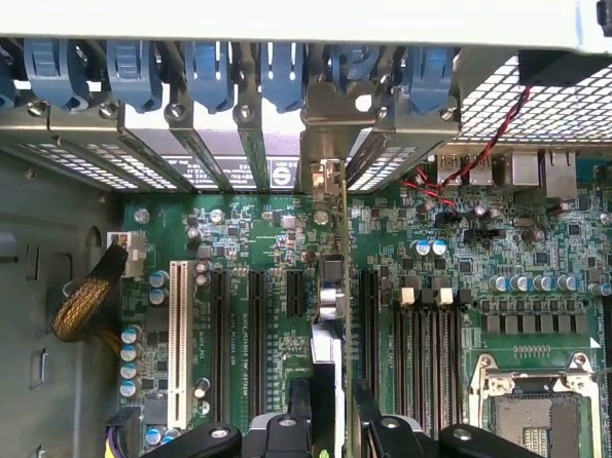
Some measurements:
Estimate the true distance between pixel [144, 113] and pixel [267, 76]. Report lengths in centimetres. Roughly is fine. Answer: 4 cm
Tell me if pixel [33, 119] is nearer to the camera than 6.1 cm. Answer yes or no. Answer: No
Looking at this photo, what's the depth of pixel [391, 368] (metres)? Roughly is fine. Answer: 0.22 m
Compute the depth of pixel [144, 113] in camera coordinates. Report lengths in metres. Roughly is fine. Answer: 0.12 m
